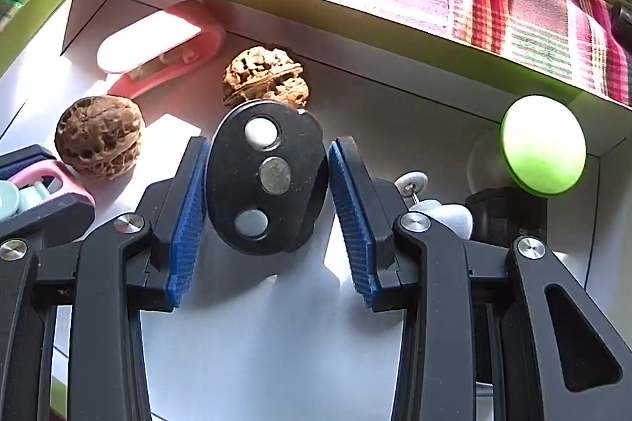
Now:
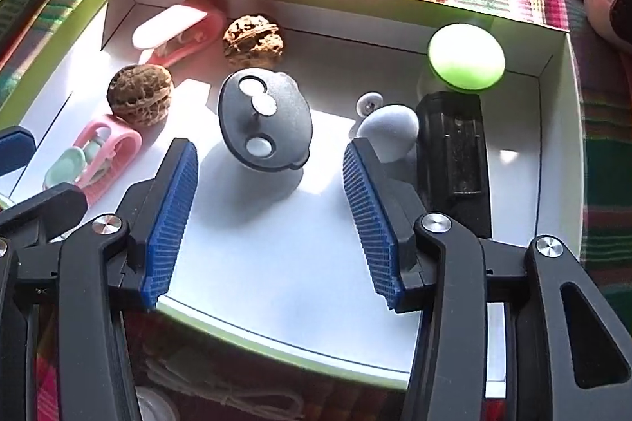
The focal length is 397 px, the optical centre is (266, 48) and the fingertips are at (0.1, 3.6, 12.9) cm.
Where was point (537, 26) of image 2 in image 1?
[618, 105]
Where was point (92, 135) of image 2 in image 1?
[37, 181]
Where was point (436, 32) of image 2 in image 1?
[511, 104]
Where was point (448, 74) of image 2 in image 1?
[522, 168]
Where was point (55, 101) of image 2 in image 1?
[4, 110]
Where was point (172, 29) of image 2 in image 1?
[152, 49]
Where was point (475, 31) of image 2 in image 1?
[556, 108]
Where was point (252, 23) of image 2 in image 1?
[266, 61]
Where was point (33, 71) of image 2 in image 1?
out of view
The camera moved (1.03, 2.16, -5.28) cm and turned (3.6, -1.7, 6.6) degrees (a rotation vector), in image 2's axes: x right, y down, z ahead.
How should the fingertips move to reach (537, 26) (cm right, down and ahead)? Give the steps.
In image 1: (618, 105)
Lens distortion: too large to triangulate
Depth by eye: about 14.2 cm
Right of the camera: about 11.7 cm
Down from the camera: about -0.9 cm
Offset = (right, down, depth) - fingertips = (11.7, -0.9, 14.2) - (0.1, 3.6, 12.9) = (11.6, -4.5, 1.3) cm
Between the fingers? no
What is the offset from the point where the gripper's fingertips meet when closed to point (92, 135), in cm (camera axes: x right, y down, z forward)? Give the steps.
In image 1: (37, 181)
Lens distortion: too large to triangulate
Depth by eye: about 15.8 cm
Right of the camera: about -7.6 cm
Down from the camera: about 3.8 cm
Offset = (right, down, depth) - fingertips = (-7.6, 3.8, 15.8) - (0.1, 3.6, 12.9) = (-7.7, 0.2, 2.9) cm
Between the fingers? no
